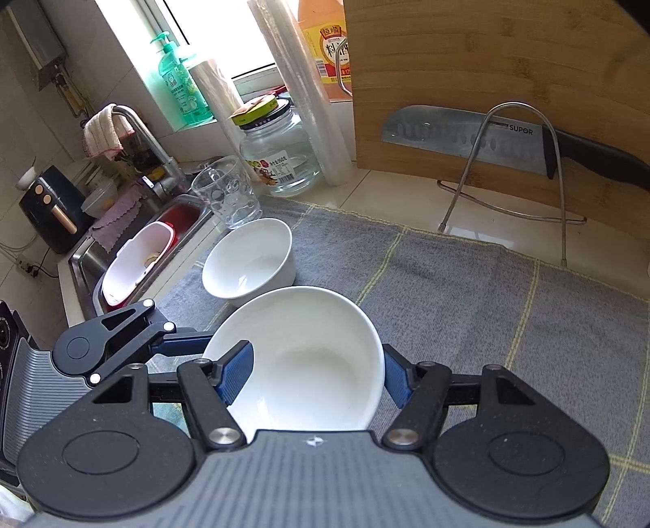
[request] What depth would a depth sensor at the camera report for the grey cloth at (467, 291)? Answer in inches. Number only.
[reply] 9.8
[request] From where this photo was taken, how far away is point (336, 214)? Answer in inches. Number only.
[reply] 14.8
[request] 0.6 inches — is point (527, 489) closer than that to the camera? Reply YES or NO.
[reply] NO
[request] which is deeper point (201, 509) or point (175, 269)
[reply] point (175, 269)
[request] Point (164, 227) — depth? Answer in inches. Number only.
[reply] 22.5
[request] Please tell me the depth of point (500, 384) as seen from the camera. Answer in inches. Number only.
[reply] 2.9
[request] Depth to point (423, 418), please. Answer in inches. Number only.
[reply] 2.4
